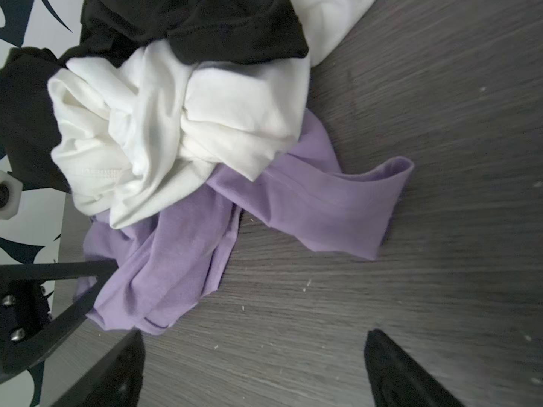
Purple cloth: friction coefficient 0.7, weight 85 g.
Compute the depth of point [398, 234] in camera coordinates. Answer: 13.8 cm
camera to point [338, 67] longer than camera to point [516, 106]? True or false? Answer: True
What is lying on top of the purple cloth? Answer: A white cloth is lying partly on top of the purple cloth.
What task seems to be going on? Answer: A gripper seems to be sorting or picking up cloths from a pile.
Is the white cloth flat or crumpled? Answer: Crumpled and bunched up.
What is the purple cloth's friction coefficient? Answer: 0.7
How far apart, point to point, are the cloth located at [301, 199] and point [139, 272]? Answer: 12.1 cm
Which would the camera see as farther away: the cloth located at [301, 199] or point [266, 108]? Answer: The cloth located at [301, 199]
